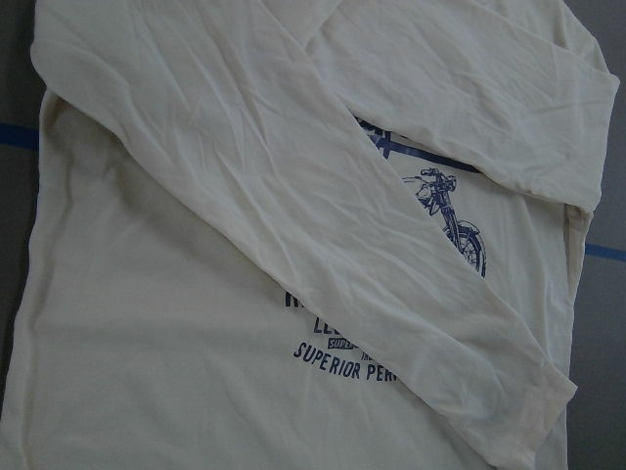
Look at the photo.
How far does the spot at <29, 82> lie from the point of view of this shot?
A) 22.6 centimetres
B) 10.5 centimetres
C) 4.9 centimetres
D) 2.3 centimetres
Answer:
A
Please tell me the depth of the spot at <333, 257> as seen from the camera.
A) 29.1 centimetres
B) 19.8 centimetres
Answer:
A
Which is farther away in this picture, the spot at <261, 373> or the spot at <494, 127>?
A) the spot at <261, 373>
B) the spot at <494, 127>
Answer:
B
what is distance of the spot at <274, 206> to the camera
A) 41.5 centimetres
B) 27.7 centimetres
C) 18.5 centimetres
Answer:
B
